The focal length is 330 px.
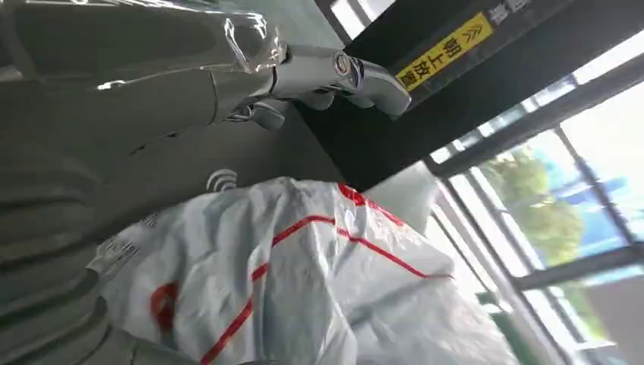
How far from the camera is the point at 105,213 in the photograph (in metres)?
0.181

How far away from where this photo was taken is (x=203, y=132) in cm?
26.7

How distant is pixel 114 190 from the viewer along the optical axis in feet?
0.622
